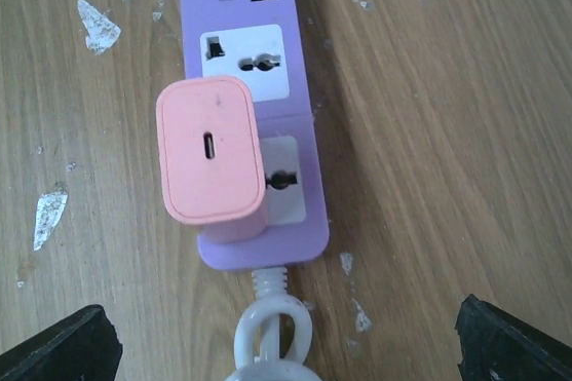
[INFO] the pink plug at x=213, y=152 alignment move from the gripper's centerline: Left by 2 cm and up by 3 cm
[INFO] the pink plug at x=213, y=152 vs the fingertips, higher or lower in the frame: Higher
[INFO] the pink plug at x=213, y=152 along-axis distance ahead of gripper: 3 cm
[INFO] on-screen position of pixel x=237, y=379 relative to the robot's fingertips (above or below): Below
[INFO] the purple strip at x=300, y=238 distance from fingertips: 5 cm
